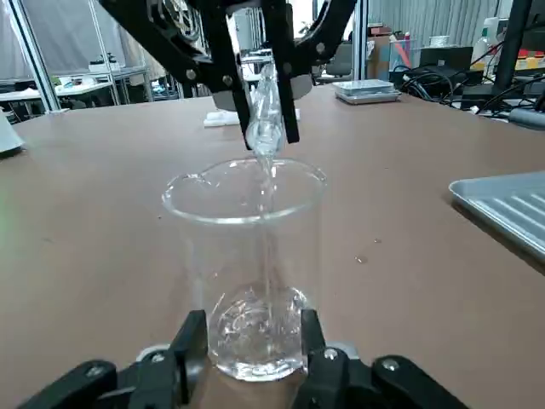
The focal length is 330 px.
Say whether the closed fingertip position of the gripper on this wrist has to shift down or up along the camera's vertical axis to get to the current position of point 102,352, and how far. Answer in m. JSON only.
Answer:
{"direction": "down", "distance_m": 0.032}

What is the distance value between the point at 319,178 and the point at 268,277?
0.741 ft

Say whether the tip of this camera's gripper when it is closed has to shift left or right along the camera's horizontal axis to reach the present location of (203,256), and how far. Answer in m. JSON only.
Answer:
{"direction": "left", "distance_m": 0.028}

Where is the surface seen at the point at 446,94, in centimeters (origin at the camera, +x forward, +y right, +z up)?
(84.5, 44.6, 28.9)

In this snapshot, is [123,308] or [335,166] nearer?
[123,308]

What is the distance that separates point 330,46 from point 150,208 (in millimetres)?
276

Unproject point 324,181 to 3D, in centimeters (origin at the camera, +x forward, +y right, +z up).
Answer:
(39.9, 6.2, 3.0)

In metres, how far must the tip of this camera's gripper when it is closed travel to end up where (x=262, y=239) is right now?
0.039

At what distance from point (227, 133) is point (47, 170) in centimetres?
32.7

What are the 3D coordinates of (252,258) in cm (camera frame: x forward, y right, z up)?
(17.3, -1.1, -2.8)

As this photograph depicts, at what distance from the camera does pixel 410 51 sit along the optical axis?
1156 mm

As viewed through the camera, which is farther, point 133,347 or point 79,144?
point 79,144

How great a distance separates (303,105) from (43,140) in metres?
0.655

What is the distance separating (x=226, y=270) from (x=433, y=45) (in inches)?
50.09

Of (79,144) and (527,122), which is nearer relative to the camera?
(527,122)

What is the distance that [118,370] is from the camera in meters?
0.182

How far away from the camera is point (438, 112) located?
72.7cm

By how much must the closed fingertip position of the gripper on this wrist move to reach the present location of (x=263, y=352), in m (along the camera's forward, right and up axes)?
(0.019, 0.003, -0.023)

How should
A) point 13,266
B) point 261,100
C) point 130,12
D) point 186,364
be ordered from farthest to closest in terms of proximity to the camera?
point 13,266 > point 261,100 > point 130,12 > point 186,364

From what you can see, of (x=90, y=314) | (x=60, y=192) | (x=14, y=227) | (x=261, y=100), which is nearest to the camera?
(x=261, y=100)

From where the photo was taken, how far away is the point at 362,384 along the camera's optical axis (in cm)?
9.8

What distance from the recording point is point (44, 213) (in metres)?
0.385

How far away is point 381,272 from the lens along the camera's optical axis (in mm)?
243

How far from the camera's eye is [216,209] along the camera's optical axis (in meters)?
0.186

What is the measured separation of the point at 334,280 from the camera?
0.781 feet

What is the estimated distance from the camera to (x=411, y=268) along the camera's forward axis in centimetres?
24.3

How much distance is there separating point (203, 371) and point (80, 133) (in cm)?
81.3
